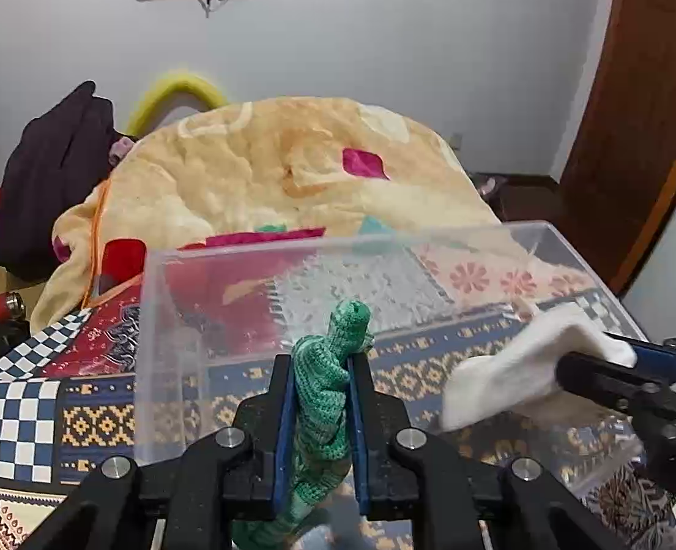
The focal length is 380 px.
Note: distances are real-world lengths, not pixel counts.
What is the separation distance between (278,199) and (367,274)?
416 millimetres

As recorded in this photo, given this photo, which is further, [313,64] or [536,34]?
[536,34]

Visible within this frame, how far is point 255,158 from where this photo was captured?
642mm

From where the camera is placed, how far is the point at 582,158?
185.2cm

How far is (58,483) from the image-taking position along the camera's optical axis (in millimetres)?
140

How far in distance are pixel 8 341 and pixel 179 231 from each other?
35.7cm

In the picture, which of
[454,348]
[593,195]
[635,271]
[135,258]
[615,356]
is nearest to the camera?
[615,356]

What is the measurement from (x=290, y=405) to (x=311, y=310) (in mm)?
126

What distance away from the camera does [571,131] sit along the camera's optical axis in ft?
6.185

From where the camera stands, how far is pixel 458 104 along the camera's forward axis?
1.625 metres

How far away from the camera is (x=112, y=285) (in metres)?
0.450

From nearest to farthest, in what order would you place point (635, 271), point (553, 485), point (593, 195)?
point (553, 485)
point (635, 271)
point (593, 195)

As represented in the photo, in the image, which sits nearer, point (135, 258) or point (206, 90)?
point (135, 258)

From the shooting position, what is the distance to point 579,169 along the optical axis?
1892 millimetres

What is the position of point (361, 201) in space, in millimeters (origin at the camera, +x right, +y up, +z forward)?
(35, 110, 557)

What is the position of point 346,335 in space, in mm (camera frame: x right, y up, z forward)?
(3, -18, 112)

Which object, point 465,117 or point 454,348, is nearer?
point 454,348

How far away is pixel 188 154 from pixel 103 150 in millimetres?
203

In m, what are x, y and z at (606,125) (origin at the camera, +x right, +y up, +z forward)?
(1.534, 0.835, 1.611)

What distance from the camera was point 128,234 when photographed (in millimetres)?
490

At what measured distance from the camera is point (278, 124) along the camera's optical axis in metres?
0.664

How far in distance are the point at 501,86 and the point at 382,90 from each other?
673mm

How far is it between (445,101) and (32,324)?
176.1 centimetres
